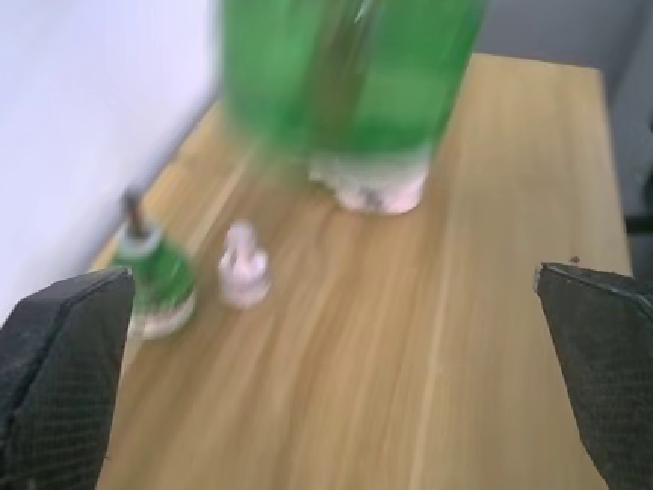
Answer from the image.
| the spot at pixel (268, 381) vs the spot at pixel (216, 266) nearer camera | the spot at pixel (268, 381) |
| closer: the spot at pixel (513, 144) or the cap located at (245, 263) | the cap located at (245, 263) |
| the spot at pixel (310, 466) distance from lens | 24.2 cm |
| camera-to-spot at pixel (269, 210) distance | 35.7 cm |
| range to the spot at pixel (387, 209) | 35.9 cm |
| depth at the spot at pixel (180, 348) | 28.0 cm |
